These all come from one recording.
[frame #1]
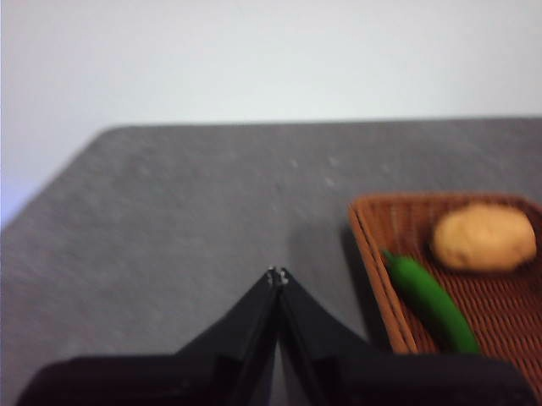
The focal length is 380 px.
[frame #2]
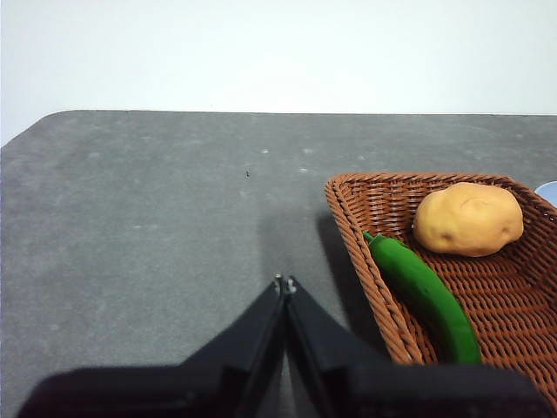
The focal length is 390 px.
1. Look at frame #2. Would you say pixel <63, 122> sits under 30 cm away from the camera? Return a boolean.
False
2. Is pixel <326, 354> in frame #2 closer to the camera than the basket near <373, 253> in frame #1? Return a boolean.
True
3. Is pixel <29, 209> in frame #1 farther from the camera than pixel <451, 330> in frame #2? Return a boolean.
True
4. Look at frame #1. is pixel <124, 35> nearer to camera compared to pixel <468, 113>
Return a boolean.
True
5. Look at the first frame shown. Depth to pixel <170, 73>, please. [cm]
Approx. 73.5 cm.
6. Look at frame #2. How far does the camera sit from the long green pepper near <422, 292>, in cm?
Approx. 27.6 cm.
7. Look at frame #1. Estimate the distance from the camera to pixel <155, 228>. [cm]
Approx. 46.7 cm.
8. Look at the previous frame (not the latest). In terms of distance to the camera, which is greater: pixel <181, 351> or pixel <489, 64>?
Pixel <489, 64>.
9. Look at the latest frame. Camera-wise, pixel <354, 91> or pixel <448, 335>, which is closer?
Pixel <448, 335>.
